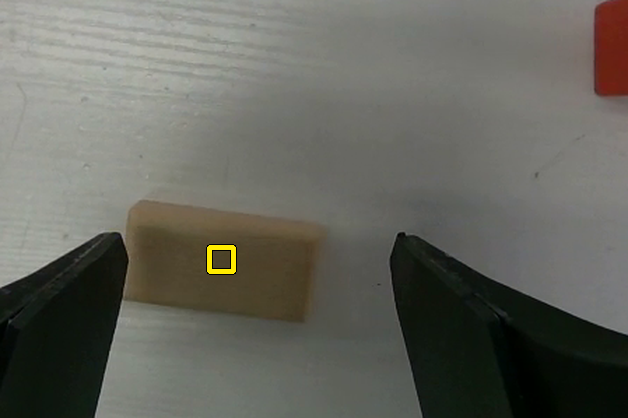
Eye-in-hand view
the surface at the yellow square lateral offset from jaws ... Left by 1.1 cm.
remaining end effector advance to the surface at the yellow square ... 1.3 cm.
